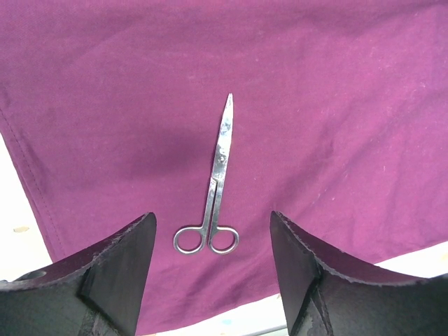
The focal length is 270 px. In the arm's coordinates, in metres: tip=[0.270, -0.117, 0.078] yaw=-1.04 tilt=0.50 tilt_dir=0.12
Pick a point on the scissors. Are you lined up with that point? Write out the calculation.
Scissors: pixel (207, 231)
Where the gripper would land: (198, 170)
Gap right in the image ≈ 0.007 m
Gap up in the image ≈ -0.056 m
Image right, in the arm's axes = (cos(yaw), sin(yaw)) = (cos(-1.04), sin(-1.04)) = (0.506, -0.862)
Image up, in the arm's axes = (-sin(yaw), cos(yaw)) = (0.862, 0.506)
Move = gap right · image right + gap up · image up = 0.007 · (0.506, -0.862) + (-0.056) · (0.862, 0.506) = (-0.045, -0.034) m
New position = tip + move = (0.270, -0.117) + (-0.045, -0.034) = (0.225, -0.151) m
Length of the move = √((-0.045)² + (-0.034)²) = 0.056 m
Lined up (within 0.02 m)? 0.056 ≥ 0.02, so no
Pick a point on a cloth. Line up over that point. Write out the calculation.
Cloth: pixel (115, 87)
Where the gripper would land: (198, 170)
Gap right in the image ≈ -0.051 m
Gap up in the image ≈ 0.061 m
Image right, in the arm's axes = (cos(yaw), sin(yaw)) = (cos(-1.04), sin(-1.04)) = (0.506, -0.862)
Image up, in the arm's axes = (-sin(yaw), cos(yaw)) = (0.862, 0.506)
Move = gap right · image right + gap up · image up = -0.051 · (0.506, -0.862) + 0.061 · (0.862, 0.506) = (0.027, 0.075) m
New position = tip + move = (0.270, -0.117) + (0.027, 0.075) = (0.297, -0.042) m
Length of the move = √(0.027² + 0.075²) = 0.080 m
Lined up to begin with (within 0.02 m)? 0.080 ≥ 0.02, so no
